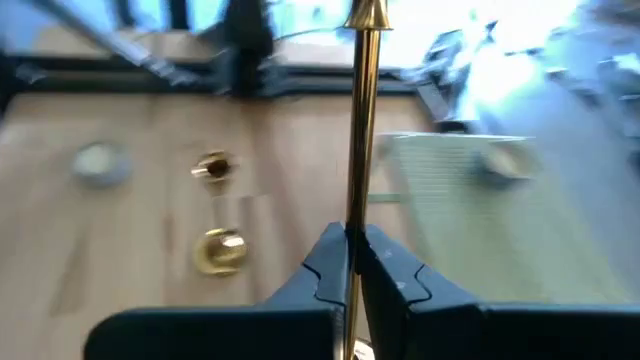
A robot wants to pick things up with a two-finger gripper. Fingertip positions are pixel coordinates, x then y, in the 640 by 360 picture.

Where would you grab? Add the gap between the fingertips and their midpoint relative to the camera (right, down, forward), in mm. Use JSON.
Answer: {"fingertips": [[73, 181], [136, 158]], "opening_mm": 83, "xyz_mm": [-315, -16, 459]}

